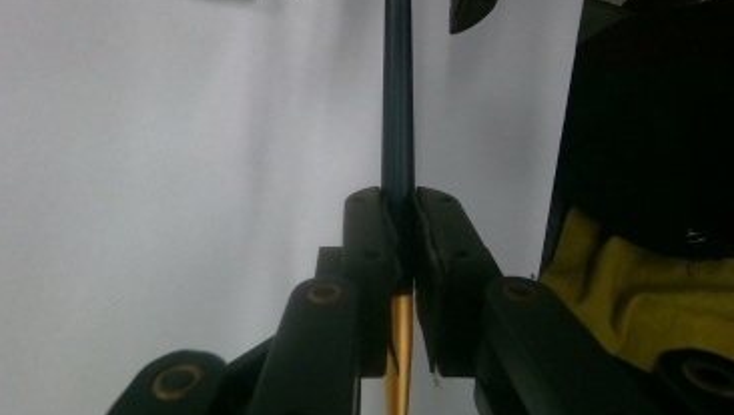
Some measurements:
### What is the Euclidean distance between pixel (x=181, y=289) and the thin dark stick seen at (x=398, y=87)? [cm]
They're about 10.8 centimetres apart.

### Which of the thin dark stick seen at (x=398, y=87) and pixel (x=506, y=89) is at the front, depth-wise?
The thin dark stick seen at (x=398, y=87), by the look of it.

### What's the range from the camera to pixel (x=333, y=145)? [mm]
Depth: 165 millimetres.

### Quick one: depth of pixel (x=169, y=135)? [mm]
Close to 156 millimetres.

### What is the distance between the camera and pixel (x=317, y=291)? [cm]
Estimated at 6.9 centimetres.

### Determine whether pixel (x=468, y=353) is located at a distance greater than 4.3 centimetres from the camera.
yes

